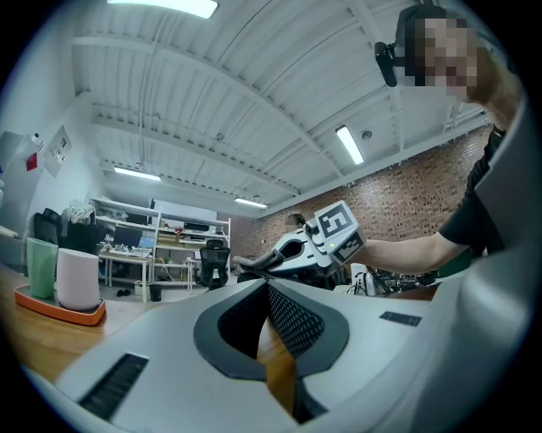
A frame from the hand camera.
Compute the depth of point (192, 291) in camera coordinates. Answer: 237 cm
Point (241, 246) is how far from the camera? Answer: 612 cm
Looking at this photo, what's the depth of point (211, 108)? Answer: 149 cm
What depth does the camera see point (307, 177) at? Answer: 354 cm
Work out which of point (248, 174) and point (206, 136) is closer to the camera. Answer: point (206, 136)
